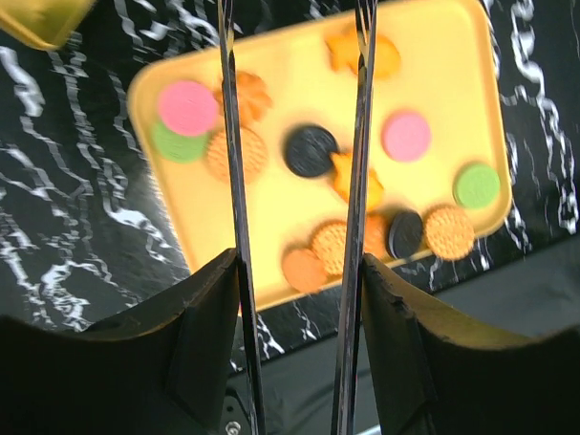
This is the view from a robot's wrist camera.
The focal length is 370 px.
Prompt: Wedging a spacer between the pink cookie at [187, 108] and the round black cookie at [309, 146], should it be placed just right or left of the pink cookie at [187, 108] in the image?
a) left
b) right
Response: b) right

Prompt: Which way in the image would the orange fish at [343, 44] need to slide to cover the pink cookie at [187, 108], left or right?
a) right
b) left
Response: b) left

